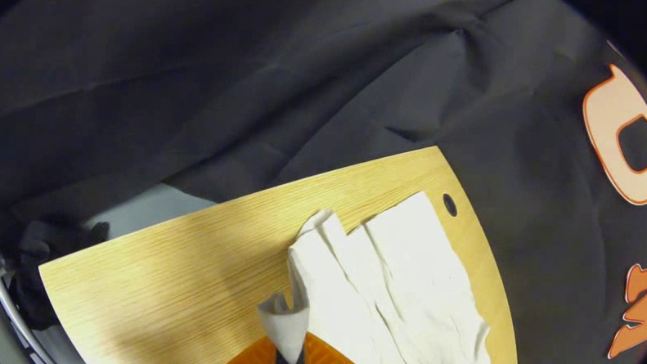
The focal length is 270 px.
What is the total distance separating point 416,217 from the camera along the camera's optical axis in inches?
15.98

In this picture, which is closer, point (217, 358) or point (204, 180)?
point (217, 358)

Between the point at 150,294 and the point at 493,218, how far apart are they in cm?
72.3

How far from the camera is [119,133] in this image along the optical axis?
1.336ft

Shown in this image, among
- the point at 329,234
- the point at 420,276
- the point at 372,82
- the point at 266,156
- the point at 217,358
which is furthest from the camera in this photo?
the point at 266,156

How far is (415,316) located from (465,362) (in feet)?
0.677

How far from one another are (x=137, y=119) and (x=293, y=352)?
0.530m

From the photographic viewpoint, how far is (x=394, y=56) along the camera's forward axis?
0.466m

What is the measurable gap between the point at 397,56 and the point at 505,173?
389 millimetres

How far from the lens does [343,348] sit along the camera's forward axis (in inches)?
8.27

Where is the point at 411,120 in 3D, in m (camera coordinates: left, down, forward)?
(-0.197, -0.159, 0.546)

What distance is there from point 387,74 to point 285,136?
0.983ft

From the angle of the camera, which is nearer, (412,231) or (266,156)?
(412,231)

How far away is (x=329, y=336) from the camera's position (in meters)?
0.210

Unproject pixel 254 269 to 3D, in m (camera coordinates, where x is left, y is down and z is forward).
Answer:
(0.060, 0.087, 0.213)

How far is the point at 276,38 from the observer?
0.398 m

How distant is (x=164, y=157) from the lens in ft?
1.870

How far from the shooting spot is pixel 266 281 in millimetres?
212

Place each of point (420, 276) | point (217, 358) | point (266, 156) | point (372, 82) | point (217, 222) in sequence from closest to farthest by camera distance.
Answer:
1. point (217, 358)
2. point (217, 222)
3. point (420, 276)
4. point (372, 82)
5. point (266, 156)

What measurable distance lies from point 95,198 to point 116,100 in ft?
1.223

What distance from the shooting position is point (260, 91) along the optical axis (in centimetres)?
51.8

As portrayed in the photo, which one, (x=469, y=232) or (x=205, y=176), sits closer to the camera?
(x=469, y=232)

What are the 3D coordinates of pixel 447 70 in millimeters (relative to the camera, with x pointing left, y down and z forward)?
(-264, -276, 464)
